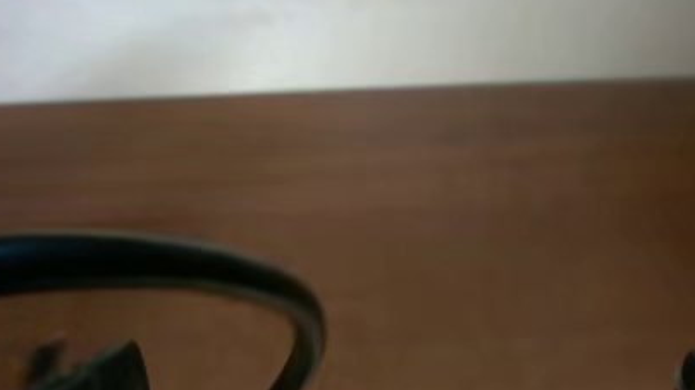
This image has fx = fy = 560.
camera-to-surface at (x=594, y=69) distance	57 cm
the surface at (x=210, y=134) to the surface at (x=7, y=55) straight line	20 cm
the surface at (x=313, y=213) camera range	52 cm
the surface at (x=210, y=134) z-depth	58 cm
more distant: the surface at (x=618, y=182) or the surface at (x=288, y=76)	the surface at (x=288, y=76)
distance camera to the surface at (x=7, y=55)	57 cm
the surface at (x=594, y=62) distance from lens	56 cm
